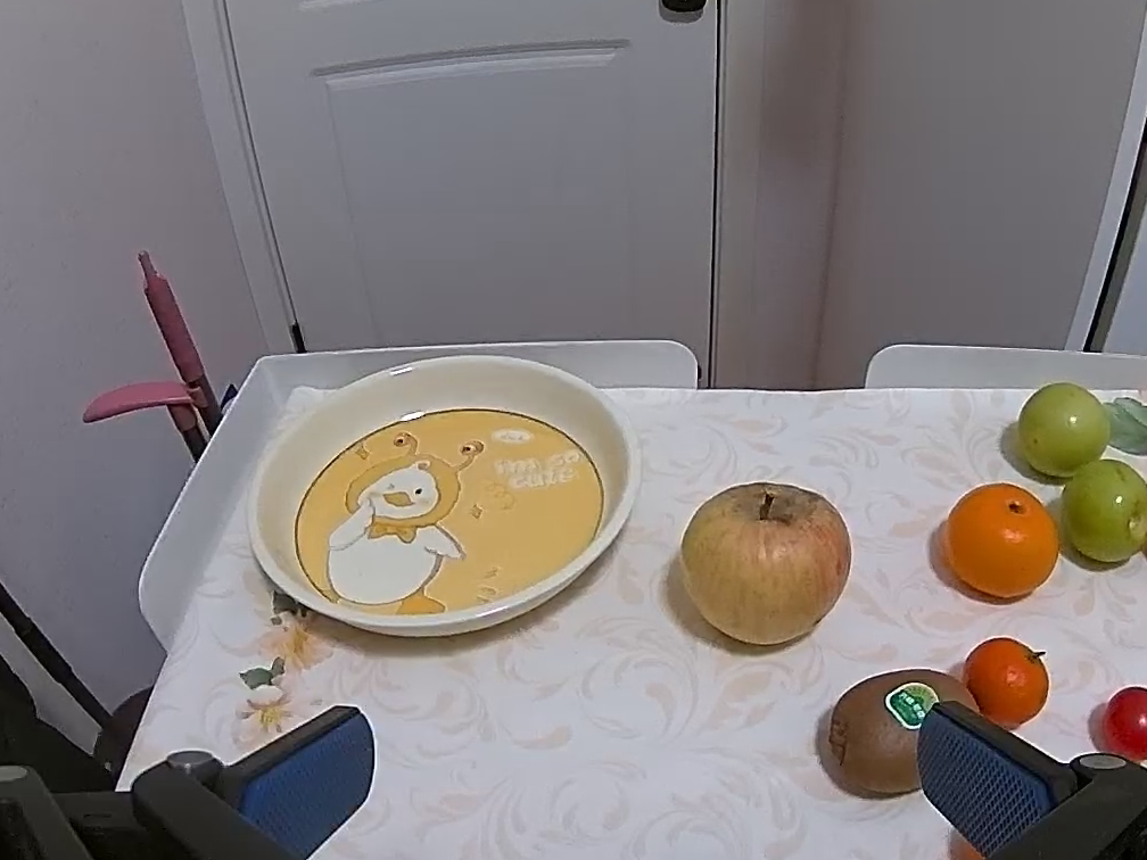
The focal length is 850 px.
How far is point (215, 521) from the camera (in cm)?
41.3
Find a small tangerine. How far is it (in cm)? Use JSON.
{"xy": [1004, 678], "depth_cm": 32.6}
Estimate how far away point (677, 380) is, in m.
0.504
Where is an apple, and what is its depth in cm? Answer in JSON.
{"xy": [765, 563], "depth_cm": 33.8}
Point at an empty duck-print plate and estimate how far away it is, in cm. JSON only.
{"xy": [282, 550], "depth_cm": 39.5}
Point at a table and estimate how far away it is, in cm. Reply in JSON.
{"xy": [543, 734], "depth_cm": 34.4}
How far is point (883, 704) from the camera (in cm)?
31.1
